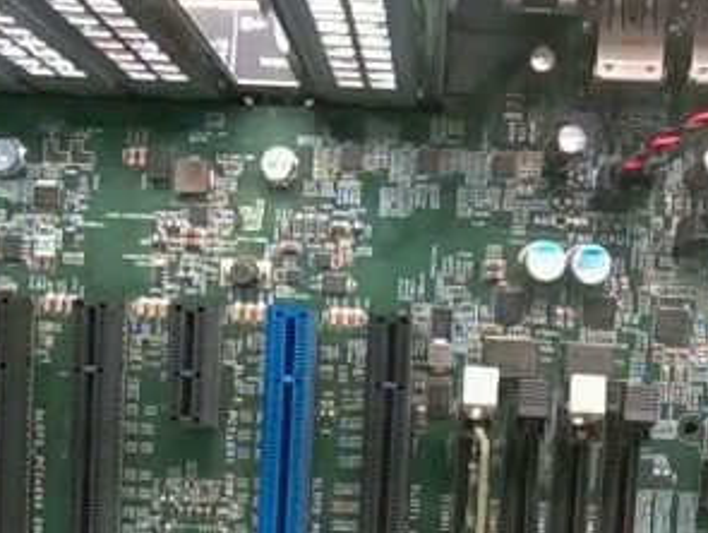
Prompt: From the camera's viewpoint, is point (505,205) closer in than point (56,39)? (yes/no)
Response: no

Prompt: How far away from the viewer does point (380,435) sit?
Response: 19.1 cm

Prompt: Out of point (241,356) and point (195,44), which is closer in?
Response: point (195,44)

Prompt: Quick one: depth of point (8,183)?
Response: 20.8 cm

